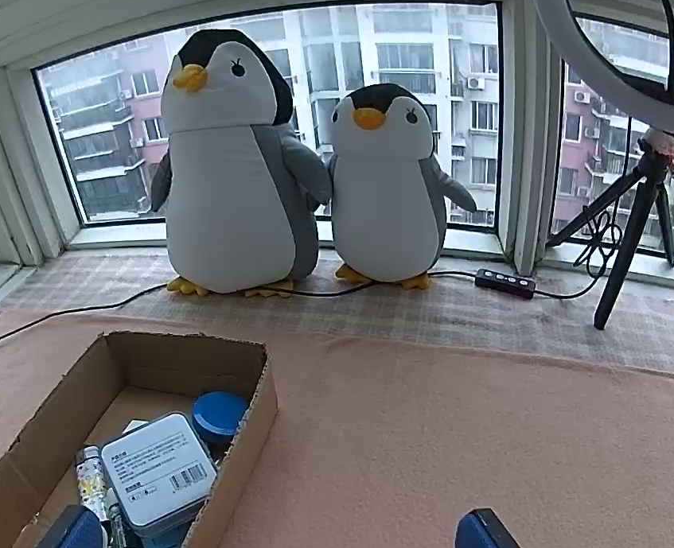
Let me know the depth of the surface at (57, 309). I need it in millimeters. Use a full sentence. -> Relative to the camera, the surface at (57, 309) sits at a depth of 574mm.
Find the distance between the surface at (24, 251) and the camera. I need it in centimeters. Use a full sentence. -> Relative to the camera, the surface at (24, 251) sits at a depth of 68.3cm.
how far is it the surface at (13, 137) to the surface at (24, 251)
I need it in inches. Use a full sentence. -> The real-world distance between the surface at (13, 137) and the surface at (24, 251) is approximately 7.6in.
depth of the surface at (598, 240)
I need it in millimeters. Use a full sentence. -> The camera sees the surface at (598, 240) at a depth of 493mm.
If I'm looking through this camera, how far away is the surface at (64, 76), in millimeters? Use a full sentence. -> The camera is separated from the surface at (64, 76) by 609mm.
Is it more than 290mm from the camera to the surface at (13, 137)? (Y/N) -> Y
